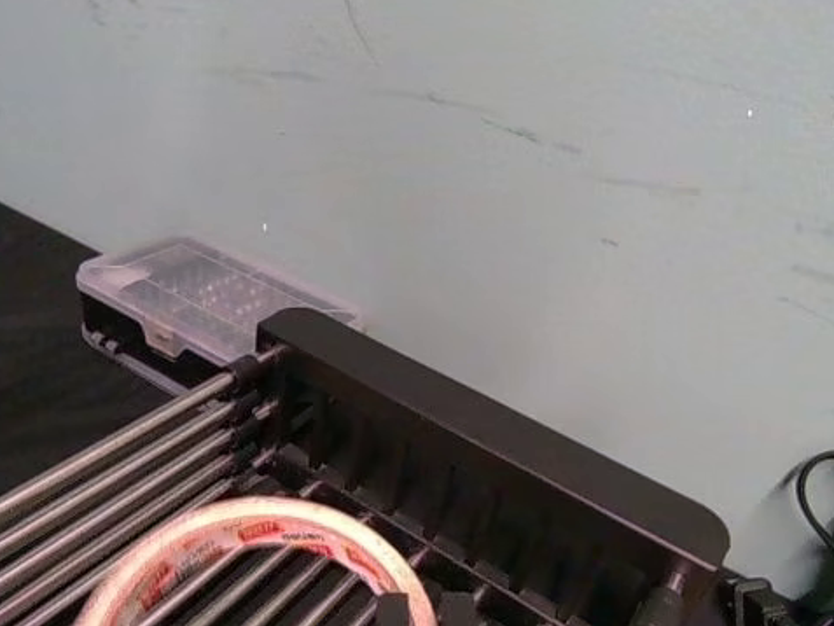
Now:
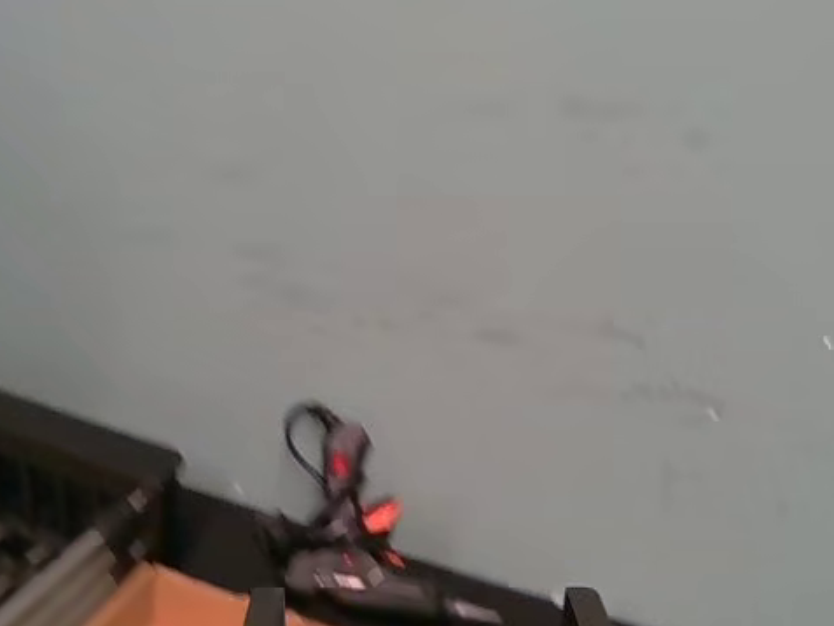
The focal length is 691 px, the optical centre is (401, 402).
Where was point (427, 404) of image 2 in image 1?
out of view
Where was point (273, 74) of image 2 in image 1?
out of view
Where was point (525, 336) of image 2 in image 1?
out of view
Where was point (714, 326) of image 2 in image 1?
out of view
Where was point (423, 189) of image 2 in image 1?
out of view
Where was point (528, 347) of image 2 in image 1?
out of view
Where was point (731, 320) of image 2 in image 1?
out of view
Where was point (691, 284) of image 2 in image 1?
out of view
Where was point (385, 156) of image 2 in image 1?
out of view
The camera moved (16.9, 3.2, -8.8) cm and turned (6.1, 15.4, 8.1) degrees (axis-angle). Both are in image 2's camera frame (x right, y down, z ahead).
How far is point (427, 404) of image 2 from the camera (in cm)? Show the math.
Match in image 1: out of view, so can't triangulate
Depth by eye ≈ 40.2 cm
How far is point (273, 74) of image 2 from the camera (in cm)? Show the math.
Match in image 1: out of view, so can't triangulate
Depth by eye ≈ 35.0 cm
